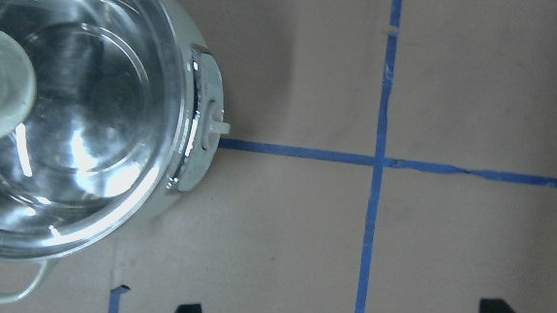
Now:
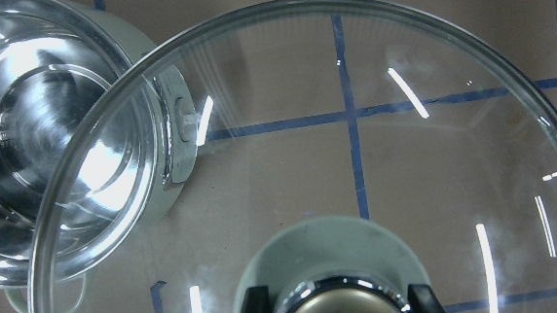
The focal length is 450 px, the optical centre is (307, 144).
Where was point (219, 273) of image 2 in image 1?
[192, 292]
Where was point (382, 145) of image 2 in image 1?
[402, 202]
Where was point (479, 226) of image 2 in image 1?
out of view
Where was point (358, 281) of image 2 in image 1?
moved
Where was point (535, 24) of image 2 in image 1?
out of view
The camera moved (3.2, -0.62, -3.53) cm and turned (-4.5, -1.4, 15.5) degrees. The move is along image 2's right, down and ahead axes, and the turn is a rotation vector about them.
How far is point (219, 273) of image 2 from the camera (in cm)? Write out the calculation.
Same point in image 1: (192, 292)
Lens distortion: small
With the camera's turn undone = (192, 292) rotated by (4.5, 1.4, -15.5) degrees = (244, 276)
Disparity in x = 244 − 219 = 25 px
Pixels from centre = 244 − 307 = -63 px
Depth = (focal length × move right − pixels from centre × move ahead) / disparity = (450 × 3.2 − (-63) × (-3.53)) / 25 = (1440 − 222.39) / 25 = 1217.61 / 25 = 48.7 cm
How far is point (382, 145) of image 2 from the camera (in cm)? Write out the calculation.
Same point in image 1: (402, 202)
Lens distortion: small
With the camera's turn undone = (402, 202) rotated by (4.5, 1.4, -15.5) degrees = (420, 138)
Disparity in x = 420 − 382 = 38 px
Pixels from centre = 420 − 307 = 113 px
Depth = (focal length × move right − pixels from centre × move ahead) / disparity = (450 × 3.2 − 113 × (-3.53)) / 38 = (1440 − (-398.89)) / 38 = 1838.89 / 38 = 48.4 cm
